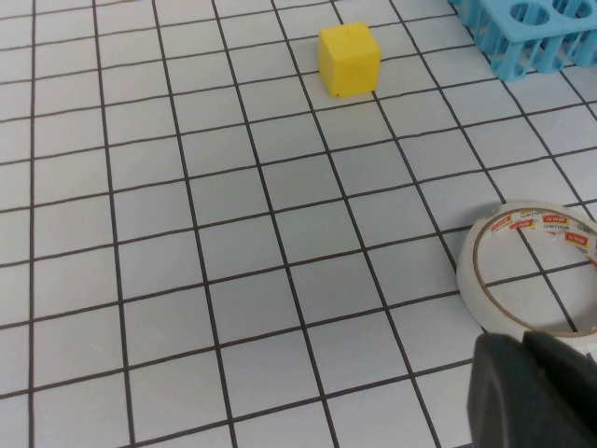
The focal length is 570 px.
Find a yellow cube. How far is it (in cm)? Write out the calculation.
Pixel: (349, 50)
Edges: (344, 24), (355, 94)
Span in pixels = √((355 - 344)² + (94 - 24)²) = 71 px
Physical span ≈ 5.2 cm
Distance = focal length · physical span / span in pixels = 570 · 5.2 / 71 = 41.7 cm
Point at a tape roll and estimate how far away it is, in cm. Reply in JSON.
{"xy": [556, 219], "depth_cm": 35.5}
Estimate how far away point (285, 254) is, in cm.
36.1
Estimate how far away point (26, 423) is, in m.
0.297
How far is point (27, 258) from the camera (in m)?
0.355
